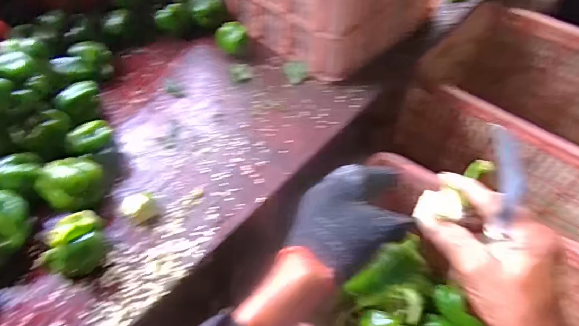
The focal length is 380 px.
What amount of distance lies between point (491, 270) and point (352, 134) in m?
0.80

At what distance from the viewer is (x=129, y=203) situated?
20.80 inches

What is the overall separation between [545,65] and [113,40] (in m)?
1.02

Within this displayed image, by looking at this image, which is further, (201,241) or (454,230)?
(201,241)

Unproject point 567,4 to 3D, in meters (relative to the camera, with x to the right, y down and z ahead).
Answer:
(0.836, -0.479, 1.226)

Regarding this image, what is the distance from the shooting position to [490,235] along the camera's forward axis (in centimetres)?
33.6

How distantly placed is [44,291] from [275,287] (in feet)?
1.24

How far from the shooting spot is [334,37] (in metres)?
0.65

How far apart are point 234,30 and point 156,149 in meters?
0.28

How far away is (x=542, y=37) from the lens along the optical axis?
0.96 meters

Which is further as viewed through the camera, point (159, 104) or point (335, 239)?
point (159, 104)

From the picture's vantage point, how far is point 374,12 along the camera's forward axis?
662 mm

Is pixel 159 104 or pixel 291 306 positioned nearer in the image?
pixel 291 306

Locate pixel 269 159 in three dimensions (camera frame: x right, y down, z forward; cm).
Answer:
(-3.4, -0.6, 61.9)

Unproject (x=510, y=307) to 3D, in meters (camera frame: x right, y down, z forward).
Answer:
(0.168, 0.110, 0.305)

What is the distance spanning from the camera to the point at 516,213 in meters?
0.32

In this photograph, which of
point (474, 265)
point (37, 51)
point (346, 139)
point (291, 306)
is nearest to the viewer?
point (291, 306)

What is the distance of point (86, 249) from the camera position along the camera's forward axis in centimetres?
48.5

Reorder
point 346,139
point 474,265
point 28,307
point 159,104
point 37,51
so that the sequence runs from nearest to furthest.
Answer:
point 474,265, point 28,307, point 37,51, point 159,104, point 346,139

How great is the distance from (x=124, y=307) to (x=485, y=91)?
1.12 m

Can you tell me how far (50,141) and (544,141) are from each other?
0.86 m

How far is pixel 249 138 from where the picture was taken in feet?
2.11

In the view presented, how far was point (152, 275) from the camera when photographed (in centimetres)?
50.5
